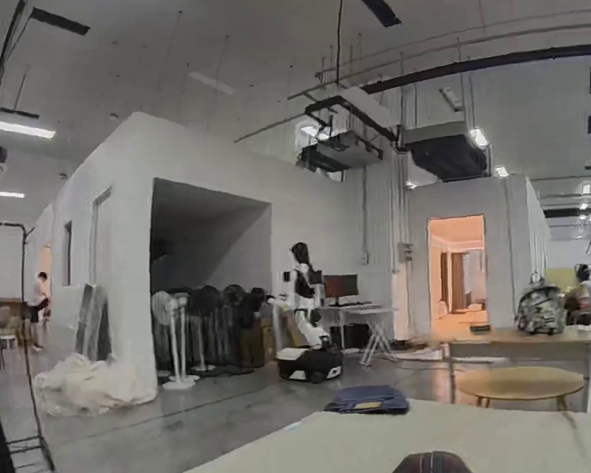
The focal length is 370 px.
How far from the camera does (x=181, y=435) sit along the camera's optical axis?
8.293ft

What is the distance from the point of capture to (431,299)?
21.541 ft

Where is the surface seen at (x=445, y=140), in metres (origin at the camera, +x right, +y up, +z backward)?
(2.249, 1.569, -5.343)

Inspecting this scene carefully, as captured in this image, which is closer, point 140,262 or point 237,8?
point 140,262

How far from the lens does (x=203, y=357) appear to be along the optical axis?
188.14 inches

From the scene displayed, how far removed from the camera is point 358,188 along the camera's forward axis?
7115mm

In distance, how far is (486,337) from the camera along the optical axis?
64.20 inches

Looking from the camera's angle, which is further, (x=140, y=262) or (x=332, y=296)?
(x=332, y=296)

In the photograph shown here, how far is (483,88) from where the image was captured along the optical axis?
21.986 feet

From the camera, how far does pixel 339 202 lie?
6956 millimetres

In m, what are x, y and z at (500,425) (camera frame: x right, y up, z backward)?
(0.556, -0.541, -0.826)

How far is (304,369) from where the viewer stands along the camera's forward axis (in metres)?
3.837

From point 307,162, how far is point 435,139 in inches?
94.23

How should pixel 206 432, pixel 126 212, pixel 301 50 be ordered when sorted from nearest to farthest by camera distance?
pixel 206 432 < pixel 126 212 < pixel 301 50

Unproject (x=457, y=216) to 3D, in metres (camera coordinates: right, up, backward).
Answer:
(3.005, 0.428, -6.468)

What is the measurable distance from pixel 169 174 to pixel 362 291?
394.7cm

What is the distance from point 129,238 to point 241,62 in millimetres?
4341

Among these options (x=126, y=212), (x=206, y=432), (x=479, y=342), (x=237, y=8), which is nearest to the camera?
(x=479, y=342)

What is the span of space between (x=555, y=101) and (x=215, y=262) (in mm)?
7762

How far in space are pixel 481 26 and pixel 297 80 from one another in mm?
3709

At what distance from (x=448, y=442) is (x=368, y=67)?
684.4 cm

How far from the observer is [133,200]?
4.112m

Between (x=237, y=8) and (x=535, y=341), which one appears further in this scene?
(x=237, y=8)
